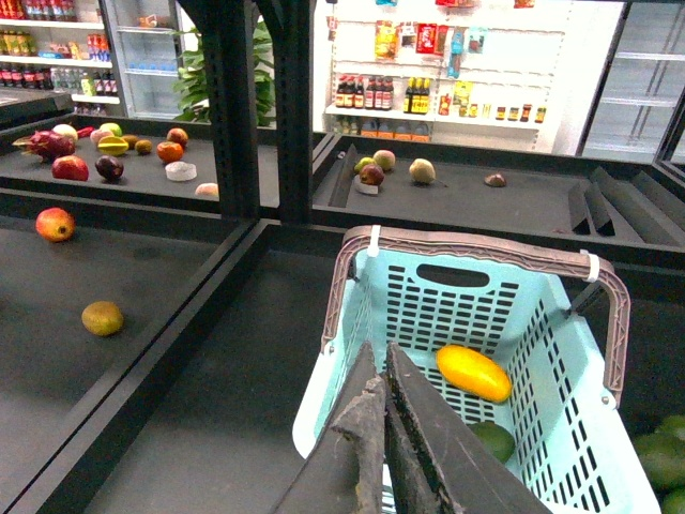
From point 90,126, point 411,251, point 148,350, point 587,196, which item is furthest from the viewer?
point 90,126

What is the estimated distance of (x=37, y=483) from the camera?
0.46 meters

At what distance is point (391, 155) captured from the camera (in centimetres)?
161.5

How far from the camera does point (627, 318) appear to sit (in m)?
0.40

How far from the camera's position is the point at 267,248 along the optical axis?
1.02m

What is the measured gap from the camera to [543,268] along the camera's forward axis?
41.9 cm

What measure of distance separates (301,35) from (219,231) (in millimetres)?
473

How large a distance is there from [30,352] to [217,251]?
0.37 metres

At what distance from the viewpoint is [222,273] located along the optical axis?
0.83 metres

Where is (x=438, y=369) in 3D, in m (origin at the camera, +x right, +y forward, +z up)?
(0.156, 0.692, -0.173)

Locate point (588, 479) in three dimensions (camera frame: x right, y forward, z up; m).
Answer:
(0.228, 0.392, -0.200)

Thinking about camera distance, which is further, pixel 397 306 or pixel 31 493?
pixel 397 306

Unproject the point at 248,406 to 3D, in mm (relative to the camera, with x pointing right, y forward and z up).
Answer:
(-137, 626, -211)

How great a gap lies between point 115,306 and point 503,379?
2.175 ft

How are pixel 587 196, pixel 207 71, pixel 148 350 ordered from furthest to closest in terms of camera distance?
pixel 587 196
pixel 207 71
pixel 148 350

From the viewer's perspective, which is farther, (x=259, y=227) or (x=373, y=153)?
(x=373, y=153)

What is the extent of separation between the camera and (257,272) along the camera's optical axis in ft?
3.10

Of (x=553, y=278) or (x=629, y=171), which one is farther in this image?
(x=629, y=171)

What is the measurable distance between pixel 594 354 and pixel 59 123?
7.114 ft

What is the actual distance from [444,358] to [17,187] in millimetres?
1282

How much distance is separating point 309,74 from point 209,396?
658mm

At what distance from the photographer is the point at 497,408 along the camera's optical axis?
61.8 cm

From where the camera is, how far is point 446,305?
667 millimetres
